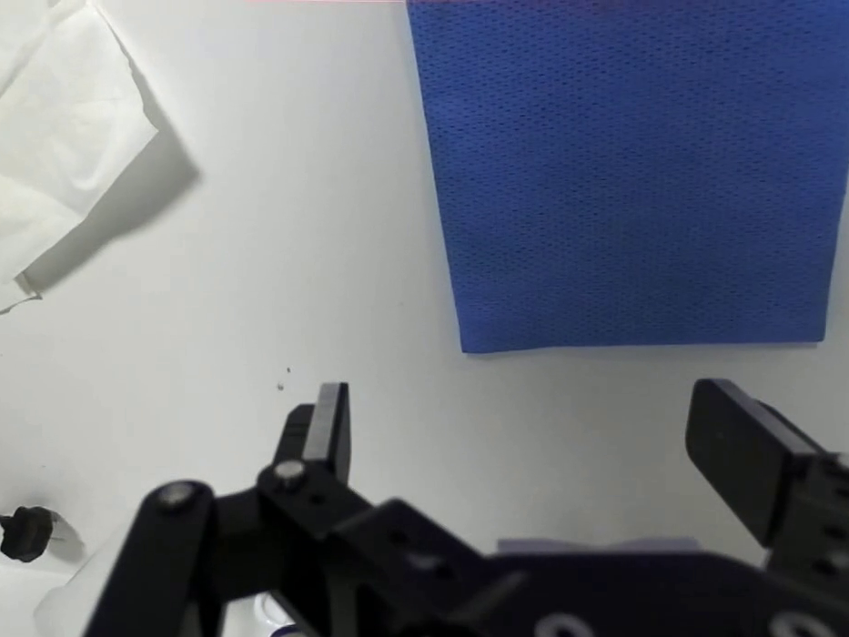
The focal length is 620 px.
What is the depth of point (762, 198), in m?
0.302
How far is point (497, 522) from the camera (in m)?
0.464
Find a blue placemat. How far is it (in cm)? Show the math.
Location: (643, 121)
Edges: (435, 176), (846, 176)
Apparent span = 846 - 435 = 411 px
Real span ≈ 19.3 cm
Distance from the camera = focal length * real span / apparent span = 620 * 19.3 / 411 = 29.1 cm
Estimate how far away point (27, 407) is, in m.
0.525
